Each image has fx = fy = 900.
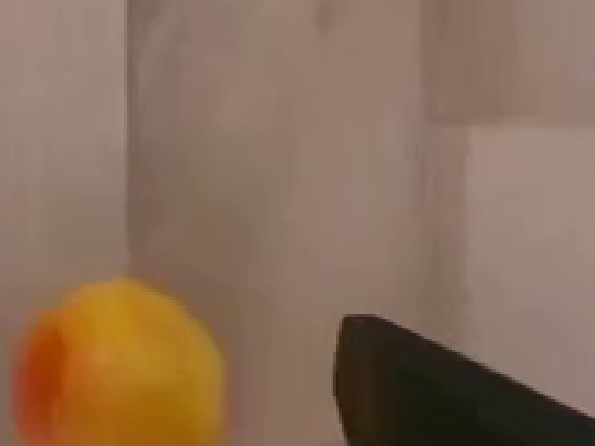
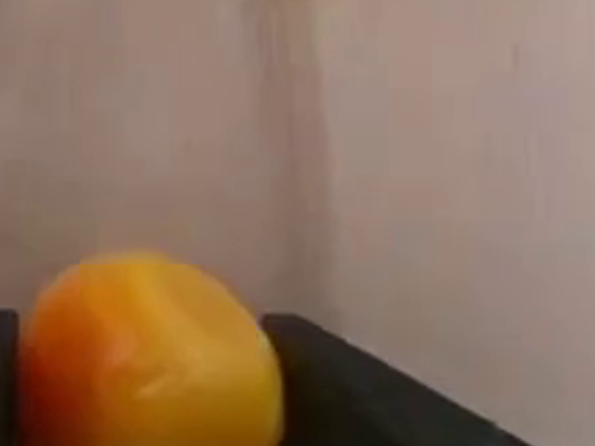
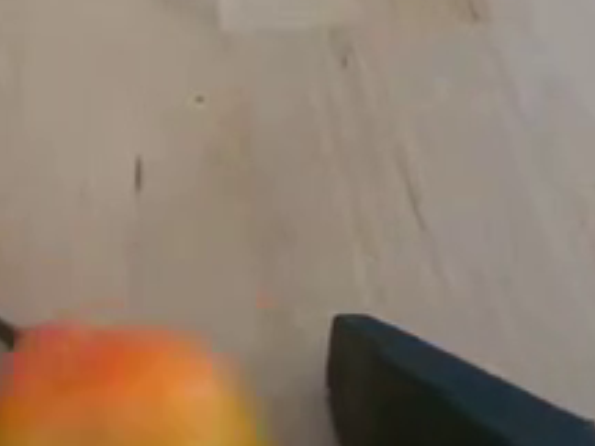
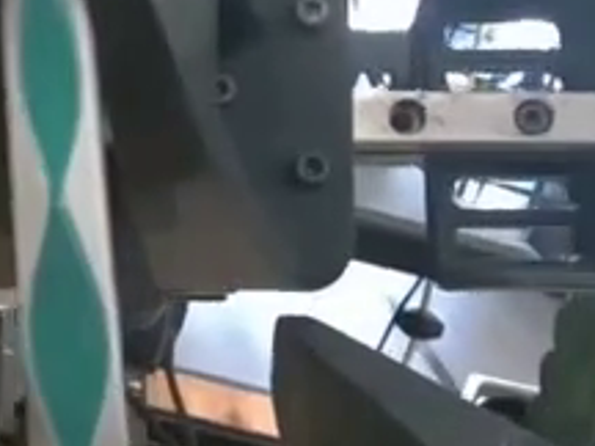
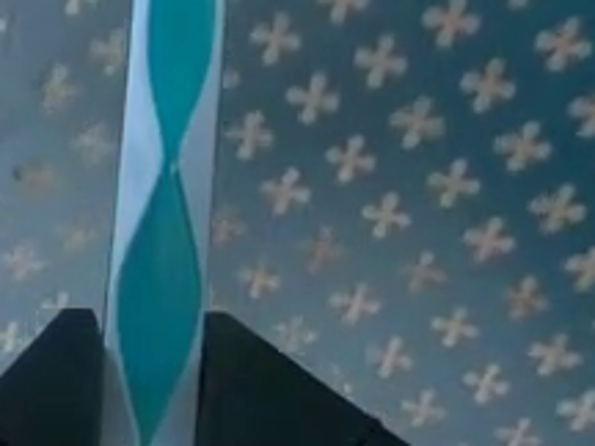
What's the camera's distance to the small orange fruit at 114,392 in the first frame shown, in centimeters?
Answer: 11.0 cm.
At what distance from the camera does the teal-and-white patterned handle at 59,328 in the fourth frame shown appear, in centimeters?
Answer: 9.1 cm.
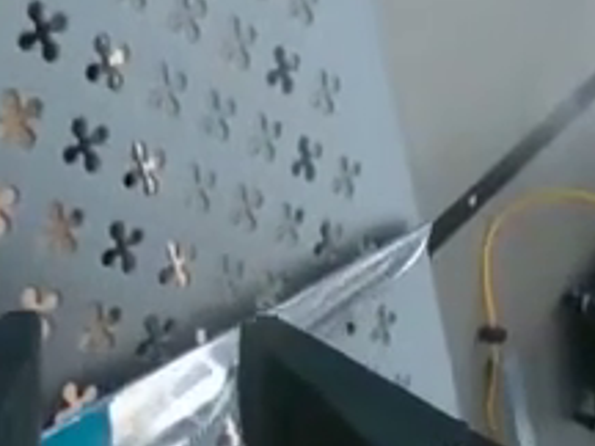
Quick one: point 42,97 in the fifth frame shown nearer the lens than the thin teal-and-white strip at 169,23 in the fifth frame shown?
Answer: No.
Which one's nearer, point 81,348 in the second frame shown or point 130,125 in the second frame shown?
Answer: Point 81,348 in the second frame shown.
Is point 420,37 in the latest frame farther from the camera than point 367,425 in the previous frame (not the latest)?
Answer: Yes.
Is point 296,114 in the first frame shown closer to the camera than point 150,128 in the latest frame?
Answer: No.
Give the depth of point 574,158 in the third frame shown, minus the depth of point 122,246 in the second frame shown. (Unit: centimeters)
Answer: 3.4 cm.
